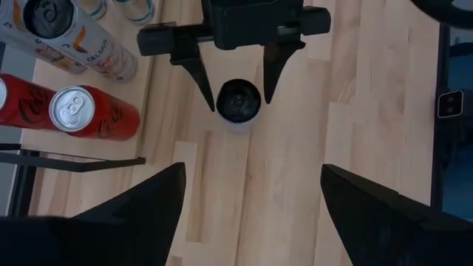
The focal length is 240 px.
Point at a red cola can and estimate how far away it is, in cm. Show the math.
Location: (25, 97)
Endpoints: (28, 82), (28, 128)
Span in pixels = 128 - 82 = 46 px
Actual span ≈ 6.0 cm
Distance = focal length × actual span / span in pixels = 240 × 6.0 / 46 = 31.3 cm
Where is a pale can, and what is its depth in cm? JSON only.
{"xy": [17, 37], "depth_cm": 28.3}
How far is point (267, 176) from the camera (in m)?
0.432
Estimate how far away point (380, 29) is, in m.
0.454
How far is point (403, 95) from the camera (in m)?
0.443
